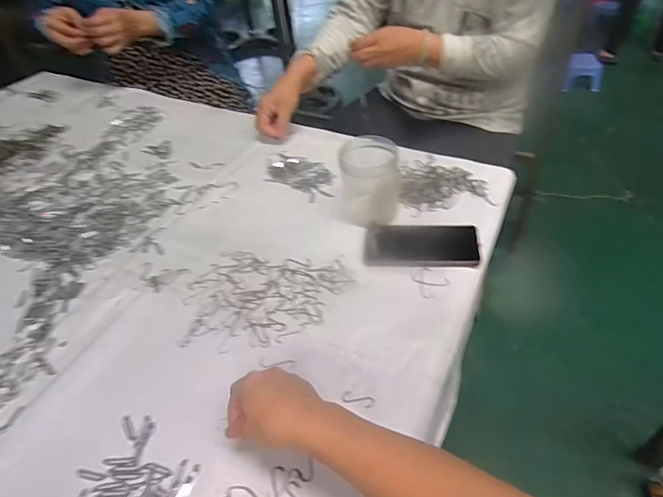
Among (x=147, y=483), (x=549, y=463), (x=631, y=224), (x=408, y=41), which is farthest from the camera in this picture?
(x=631, y=224)

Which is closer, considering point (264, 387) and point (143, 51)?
point (264, 387)

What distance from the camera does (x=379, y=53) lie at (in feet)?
2.486

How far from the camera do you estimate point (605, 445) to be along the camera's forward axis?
1033 millimetres

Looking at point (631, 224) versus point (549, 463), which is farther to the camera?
point (631, 224)

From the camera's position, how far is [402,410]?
1.518 feet

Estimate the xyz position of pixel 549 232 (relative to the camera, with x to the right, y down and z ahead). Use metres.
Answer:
(1.153, -0.084, 2.114)

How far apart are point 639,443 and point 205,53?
63.44 inches

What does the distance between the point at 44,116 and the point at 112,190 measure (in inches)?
15.42

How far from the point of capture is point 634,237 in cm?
185.1

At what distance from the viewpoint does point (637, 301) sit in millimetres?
1867

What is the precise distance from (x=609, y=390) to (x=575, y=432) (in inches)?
5.79

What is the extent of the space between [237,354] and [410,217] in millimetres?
326

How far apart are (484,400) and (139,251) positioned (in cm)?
94.2

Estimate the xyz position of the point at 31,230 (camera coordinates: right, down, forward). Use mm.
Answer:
(-455, -28, 746)

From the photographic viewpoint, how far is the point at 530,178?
1605mm

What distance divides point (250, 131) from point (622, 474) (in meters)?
1.214

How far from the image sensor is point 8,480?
0.470m

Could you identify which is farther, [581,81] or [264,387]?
[581,81]

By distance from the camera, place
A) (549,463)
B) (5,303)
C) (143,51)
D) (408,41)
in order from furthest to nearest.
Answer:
(143,51) > (549,463) > (408,41) > (5,303)

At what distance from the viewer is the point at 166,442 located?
480mm

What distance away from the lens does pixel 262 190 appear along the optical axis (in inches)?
30.49

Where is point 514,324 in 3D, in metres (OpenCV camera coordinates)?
(0.539, 0.223, 1.192)
